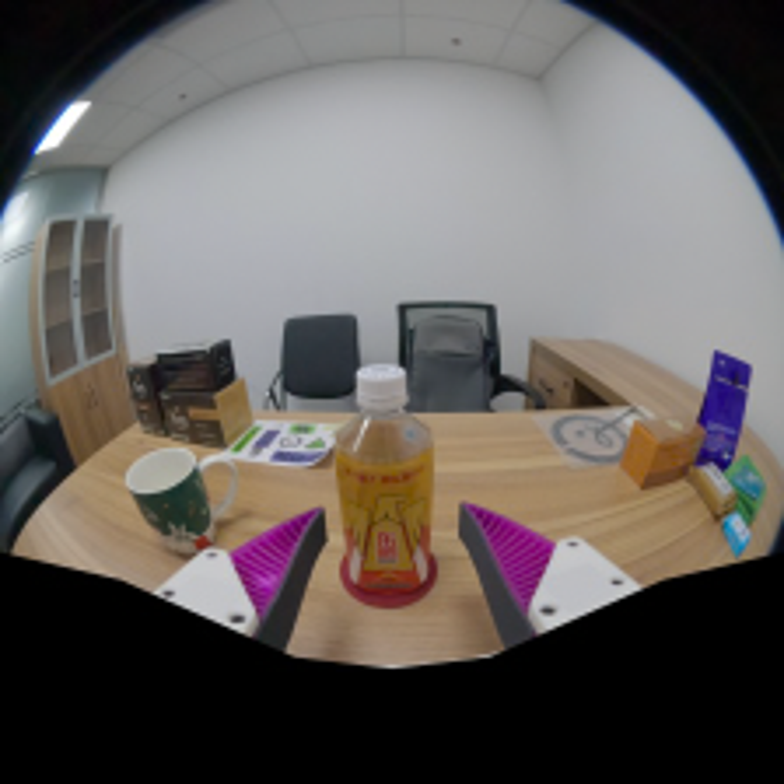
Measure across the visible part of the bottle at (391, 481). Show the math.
Physical size ≈ 5.6 cm
Endpoints: (337, 481), (432, 481)
Apparent size = 432 - 337 = 95 px
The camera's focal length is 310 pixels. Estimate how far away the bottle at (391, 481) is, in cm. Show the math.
Depth = focal length × physical size / apparent size = 310 × 5.6 / 95 = 18.3 cm
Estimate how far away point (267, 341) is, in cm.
166.2
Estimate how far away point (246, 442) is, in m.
0.466
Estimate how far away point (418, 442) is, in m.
0.169
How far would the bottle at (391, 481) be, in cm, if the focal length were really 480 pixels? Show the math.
Depth = focal length × physical size / apparent size = 480 × 5.6 / 95 = 28.3 cm
